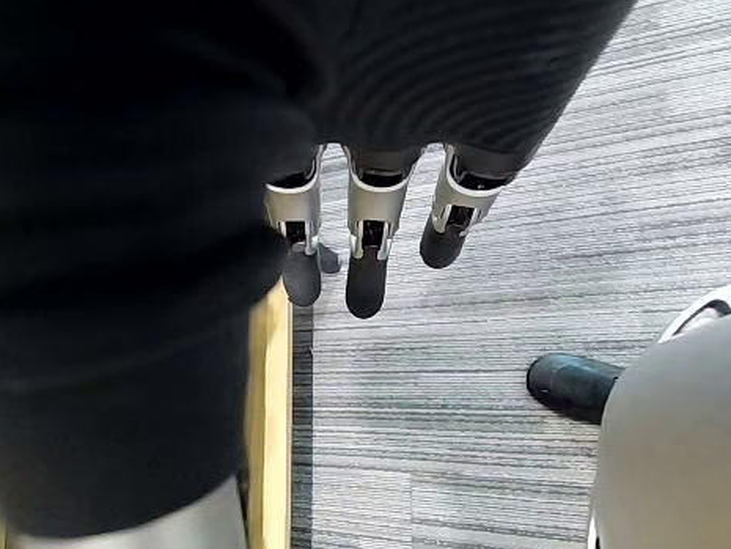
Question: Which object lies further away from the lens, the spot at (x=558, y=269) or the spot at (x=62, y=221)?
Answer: the spot at (x=558, y=269)

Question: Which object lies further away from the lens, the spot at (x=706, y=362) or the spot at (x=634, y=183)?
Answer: the spot at (x=634, y=183)

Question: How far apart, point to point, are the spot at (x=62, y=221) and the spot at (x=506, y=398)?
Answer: About 567mm apart.

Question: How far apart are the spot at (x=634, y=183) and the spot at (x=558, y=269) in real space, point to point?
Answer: Around 121mm.

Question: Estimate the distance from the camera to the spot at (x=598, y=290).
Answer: I'd estimate 549mm.

